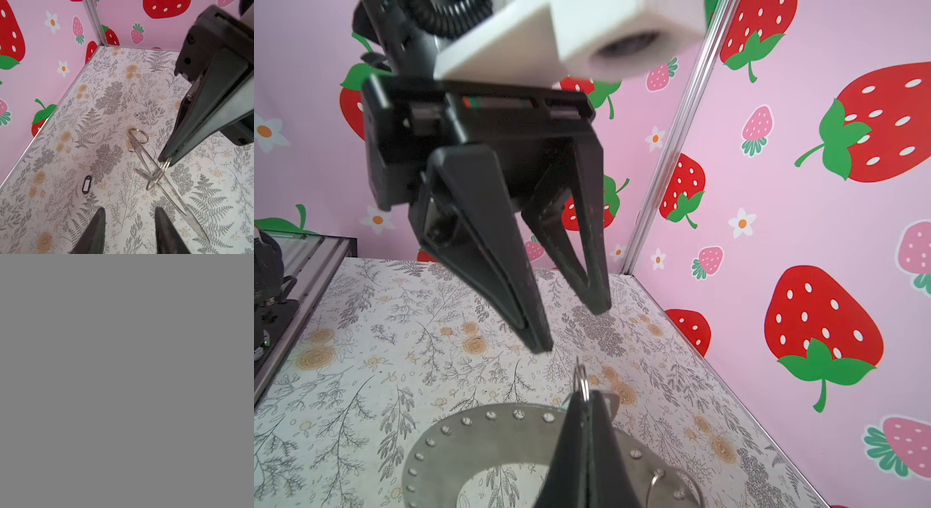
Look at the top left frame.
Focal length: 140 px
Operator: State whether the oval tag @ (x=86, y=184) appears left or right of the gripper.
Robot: left
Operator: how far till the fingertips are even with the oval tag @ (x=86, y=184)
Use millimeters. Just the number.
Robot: 247
